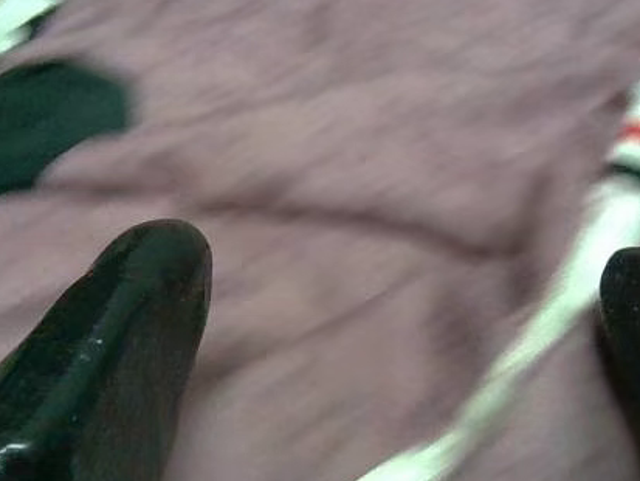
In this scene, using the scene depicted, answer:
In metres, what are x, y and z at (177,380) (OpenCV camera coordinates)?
(-0.020, 0.020, 0.093)

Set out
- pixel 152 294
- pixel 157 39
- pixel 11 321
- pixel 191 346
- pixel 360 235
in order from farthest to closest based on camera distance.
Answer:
pixel 157 39, pixel 360 235, pixel 11 321, pixel 191 346, pixel 152 294

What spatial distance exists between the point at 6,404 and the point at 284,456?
52mm

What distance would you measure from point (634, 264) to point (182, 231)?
0.069 m

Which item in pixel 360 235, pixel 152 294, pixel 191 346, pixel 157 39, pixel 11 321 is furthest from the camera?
pixel 157 39

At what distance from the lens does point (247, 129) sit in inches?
6.92

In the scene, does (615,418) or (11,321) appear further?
(11,321)

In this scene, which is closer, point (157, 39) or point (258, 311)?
point (258, 311)

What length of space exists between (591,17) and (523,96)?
3.23 inches

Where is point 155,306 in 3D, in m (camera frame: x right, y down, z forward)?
(-0.020, 0.008, 0.078)

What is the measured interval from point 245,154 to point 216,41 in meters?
0.074

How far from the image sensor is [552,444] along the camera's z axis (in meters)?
0.088

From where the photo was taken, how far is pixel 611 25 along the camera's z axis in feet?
0.839

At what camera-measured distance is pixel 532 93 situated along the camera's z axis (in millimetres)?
214

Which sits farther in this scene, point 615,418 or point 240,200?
point 240,200

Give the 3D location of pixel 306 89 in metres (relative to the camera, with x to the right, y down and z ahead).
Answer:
(-0.004, -0.050, 0.209)

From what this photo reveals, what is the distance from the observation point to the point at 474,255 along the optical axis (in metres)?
0.163

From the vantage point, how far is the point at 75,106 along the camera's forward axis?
0.197m

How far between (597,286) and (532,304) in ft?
0.040

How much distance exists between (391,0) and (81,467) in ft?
0.784

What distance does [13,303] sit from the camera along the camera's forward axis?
5.47 inches

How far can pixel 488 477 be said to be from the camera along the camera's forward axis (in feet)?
0.284

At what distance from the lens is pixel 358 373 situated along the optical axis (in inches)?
4.57
